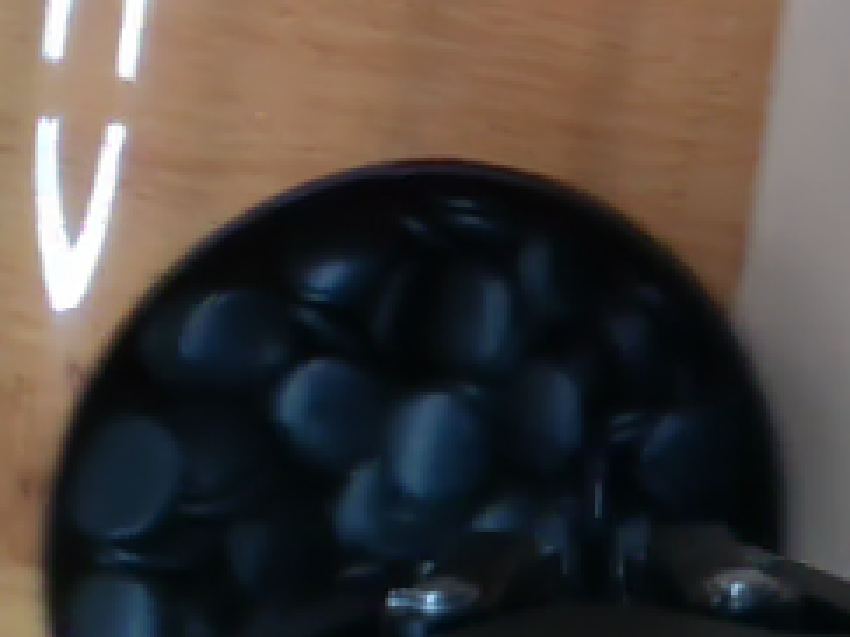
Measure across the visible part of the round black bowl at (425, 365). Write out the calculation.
True span ≈ 11.7 cm
Opposite edges: (64, 448), (728, 329)
Span in pixels = √((728 - 64)² + (448 - 329)²) = 675 px
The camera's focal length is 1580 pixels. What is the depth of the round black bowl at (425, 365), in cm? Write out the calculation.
Depth = focal length × true span / span in pixels = 1580 × 11.7 / 675 = 27.4 cm
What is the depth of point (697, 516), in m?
0.290
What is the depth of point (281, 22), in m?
0.327
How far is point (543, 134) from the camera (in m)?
0.328
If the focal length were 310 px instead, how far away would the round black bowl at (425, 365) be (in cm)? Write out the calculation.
Depth = focal length × true span / span in pixels = 310 × 11.7 / 675 = 5.4 cm
